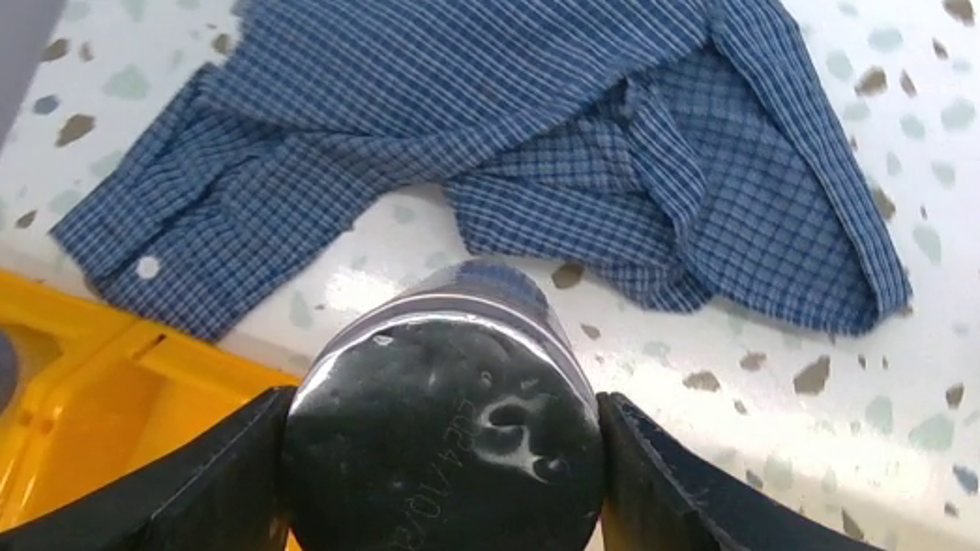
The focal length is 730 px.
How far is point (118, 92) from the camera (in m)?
0.434
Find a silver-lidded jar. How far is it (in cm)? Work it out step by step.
Pixel: (445, 460)
Opposite edges: (294, 533), (589, 385)
Apparent size = √((589 − 294)² + (533 − 385)²) = 330 px
True size ≈ 5.6 cm
Depth = focal length × true size ÷ apparent size = 730 × 5.6 ÷ 330 = 12.4 cm
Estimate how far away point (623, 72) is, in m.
0.346
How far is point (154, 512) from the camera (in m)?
0.084
